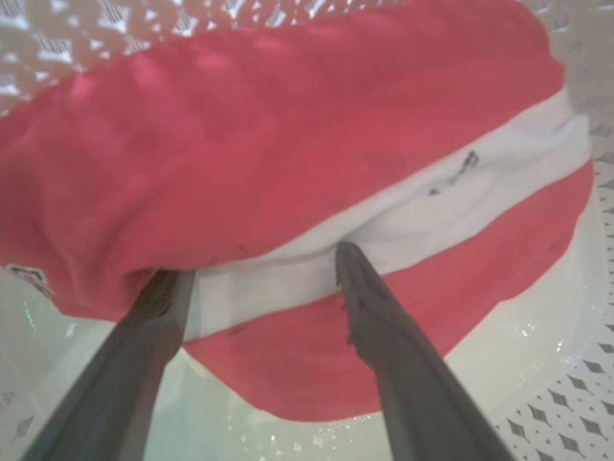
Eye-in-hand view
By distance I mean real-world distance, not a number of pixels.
point-to-point distance the spot at (205, 408)–the spot at (293, 439) = 4.6 centimetres.
the spot at (198, 435) depth value = 15.7 centimetres.
distance from camera to the spot at (372, 423) = 18.1 centimetres.
